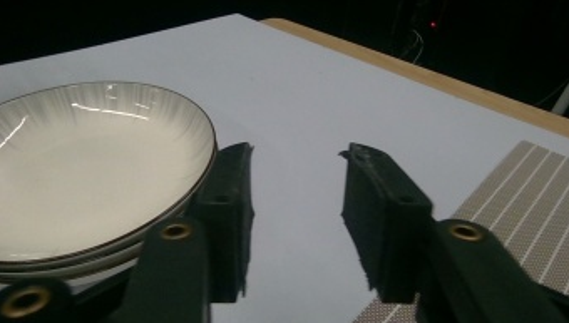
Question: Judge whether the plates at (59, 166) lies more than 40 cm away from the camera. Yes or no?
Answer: no

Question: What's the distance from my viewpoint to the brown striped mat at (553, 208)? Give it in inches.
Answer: approx. 11.0 in

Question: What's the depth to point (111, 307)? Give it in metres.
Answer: approx. 0.066 m

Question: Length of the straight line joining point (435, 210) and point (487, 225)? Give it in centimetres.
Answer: approx. 3.5 cm

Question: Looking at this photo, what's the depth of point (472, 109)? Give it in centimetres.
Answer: approx. 40.4 cm

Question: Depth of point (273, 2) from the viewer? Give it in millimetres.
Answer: approx. 1202 mm

